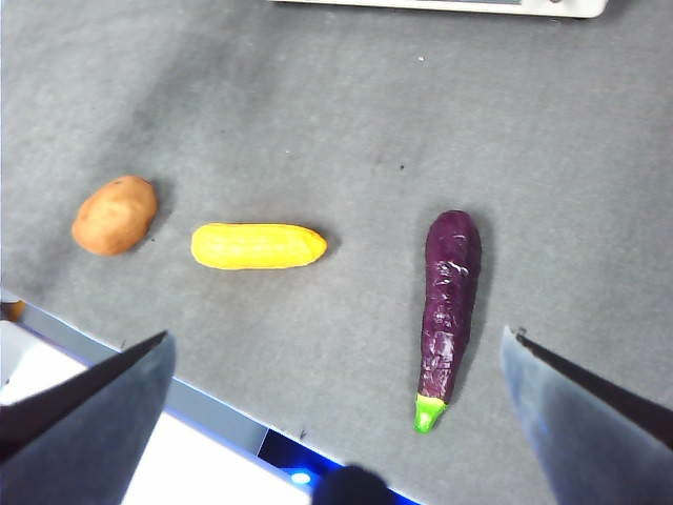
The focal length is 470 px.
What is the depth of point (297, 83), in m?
0.51
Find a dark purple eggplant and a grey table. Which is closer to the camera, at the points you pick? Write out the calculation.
Dark purple eggplant: at (448, 306), depth ≈ 34.6 cm
Grey table: at (347, 125), depth ≈ 46.9 cm
Compare the depths: 34.6 < 46.9
Closer: dark purple eggplant
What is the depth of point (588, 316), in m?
0.34
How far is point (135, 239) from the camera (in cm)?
49.8
